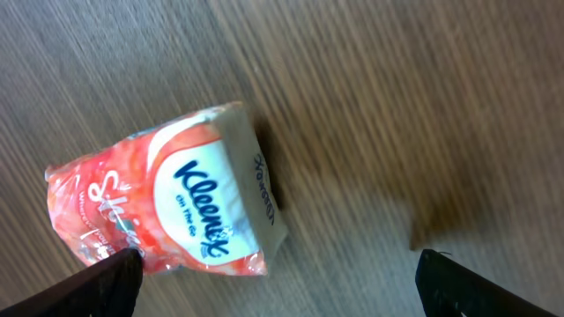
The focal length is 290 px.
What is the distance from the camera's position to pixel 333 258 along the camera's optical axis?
11.3 centimetres

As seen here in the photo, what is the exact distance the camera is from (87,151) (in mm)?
133

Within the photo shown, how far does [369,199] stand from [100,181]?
0.088 meters

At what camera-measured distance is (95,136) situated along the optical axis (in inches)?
5.08

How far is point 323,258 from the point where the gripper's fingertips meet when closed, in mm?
27

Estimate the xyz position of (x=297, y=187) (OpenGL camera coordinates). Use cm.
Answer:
(0.7, -1.2, -10.9)

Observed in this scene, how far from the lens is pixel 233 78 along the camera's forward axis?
103mm

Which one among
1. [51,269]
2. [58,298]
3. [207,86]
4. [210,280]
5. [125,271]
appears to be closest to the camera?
[58,298]

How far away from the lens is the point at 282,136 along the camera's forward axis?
0.104m

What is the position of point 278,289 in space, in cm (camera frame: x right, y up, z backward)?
(0.0, -5.8, -12.5)

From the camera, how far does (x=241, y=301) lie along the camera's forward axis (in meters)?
0.133

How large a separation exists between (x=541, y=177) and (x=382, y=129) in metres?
0.049

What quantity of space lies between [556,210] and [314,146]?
7.8cm

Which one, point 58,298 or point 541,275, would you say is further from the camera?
point 541,275

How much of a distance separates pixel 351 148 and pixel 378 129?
11 mm

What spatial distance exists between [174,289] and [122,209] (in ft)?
0.259

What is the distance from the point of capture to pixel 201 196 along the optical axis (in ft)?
0.245

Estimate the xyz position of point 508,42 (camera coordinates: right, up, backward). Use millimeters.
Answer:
(64, 32, -79)

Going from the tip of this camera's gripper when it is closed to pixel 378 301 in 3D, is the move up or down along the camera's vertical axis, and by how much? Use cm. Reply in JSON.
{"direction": "down", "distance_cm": 2.3}

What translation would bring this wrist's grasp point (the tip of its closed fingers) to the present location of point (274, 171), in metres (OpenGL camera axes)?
(-0.002, 0.030, -0.014)

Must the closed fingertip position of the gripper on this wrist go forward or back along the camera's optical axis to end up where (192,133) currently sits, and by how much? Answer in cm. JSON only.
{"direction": "back", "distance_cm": 2.3}

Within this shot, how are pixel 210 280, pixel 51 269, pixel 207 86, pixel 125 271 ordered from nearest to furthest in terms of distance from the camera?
pixel 125 271, pixel 207 86, pixel 210 280, pixel 51 269

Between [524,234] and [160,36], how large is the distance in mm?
144

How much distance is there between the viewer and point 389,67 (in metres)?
0.089

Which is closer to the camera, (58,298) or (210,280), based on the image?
(58,298)

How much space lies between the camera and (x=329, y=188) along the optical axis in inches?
4.16
